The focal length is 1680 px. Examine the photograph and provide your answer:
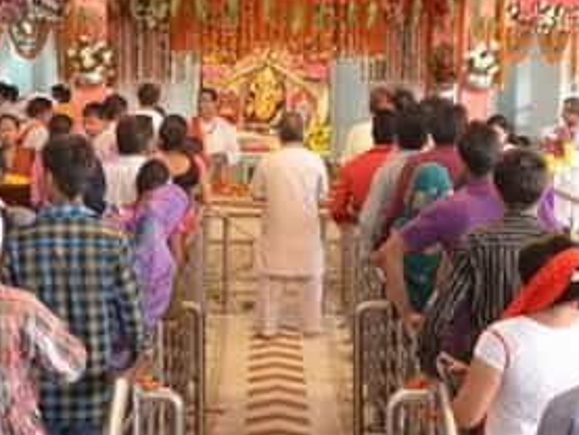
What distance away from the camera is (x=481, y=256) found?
526 cm

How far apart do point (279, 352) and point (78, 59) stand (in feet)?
15.3

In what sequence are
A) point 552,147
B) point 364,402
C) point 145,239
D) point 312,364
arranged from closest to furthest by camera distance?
1. point 145,239
2. point 364,402
3. point 312,364
4. point 552,147

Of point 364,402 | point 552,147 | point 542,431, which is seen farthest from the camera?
point 552,147

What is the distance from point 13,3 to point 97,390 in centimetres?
978

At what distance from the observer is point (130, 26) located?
14435 millimetres

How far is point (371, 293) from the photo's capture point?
28.0ft

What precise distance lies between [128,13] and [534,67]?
895 cm

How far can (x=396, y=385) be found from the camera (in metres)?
7.27

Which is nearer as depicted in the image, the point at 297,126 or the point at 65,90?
the point at 297,126

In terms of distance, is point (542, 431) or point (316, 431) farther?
point (316, 431)

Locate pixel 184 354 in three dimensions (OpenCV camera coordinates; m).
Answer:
(-0.47, 0.62, 7.56)

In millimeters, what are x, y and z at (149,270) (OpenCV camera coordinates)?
(-529, 201, 6343)

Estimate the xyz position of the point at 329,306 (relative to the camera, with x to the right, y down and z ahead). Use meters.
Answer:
(0.27, 0.62, 11.71)

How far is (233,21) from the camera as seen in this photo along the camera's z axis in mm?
14221

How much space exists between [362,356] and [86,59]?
668cm

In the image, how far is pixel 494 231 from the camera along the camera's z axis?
5.28 m

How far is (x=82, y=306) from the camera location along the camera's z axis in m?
5.20

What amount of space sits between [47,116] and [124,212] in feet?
11.0

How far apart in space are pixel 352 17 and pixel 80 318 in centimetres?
950

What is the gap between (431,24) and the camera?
1441 cm

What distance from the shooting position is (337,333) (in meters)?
10.7

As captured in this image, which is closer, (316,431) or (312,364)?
(316,431)
